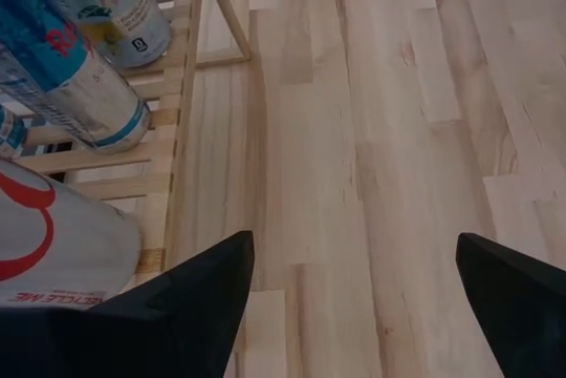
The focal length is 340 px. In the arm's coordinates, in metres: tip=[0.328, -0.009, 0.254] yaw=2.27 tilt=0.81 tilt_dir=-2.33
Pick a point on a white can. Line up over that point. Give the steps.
White can: at (66, 236)
Going straight down, the gripper lands at: (375, 324)
Error right in the image ≈ -0.136 m
Error up in the image ≈ 0.017 m
Image right, in the arm's axes = (cos(yaw), sin(yaw)) = (cos(2.27), sin(2.27)) = (-0.644, 0.765)
Image up, in the arm's axes = (-sin(yaw), cos(yaw)) = (-0.765, -0.644)
Move = error right × image right + error up × image up = -0.136 × (-0.644, 0.765) + 0.017 × (-0.765, -0.644) = (0.075, -0.115) m
Target = tip + move = (0.328, -0.009) + (0.075, -0.115) = (0.403, -0.124) m
Length of the move = √(0.075² + (-0.115)²) = 0.137 m
Lined up before the move (within 0.02 m)? 0.137 ≥ 0.02, so no
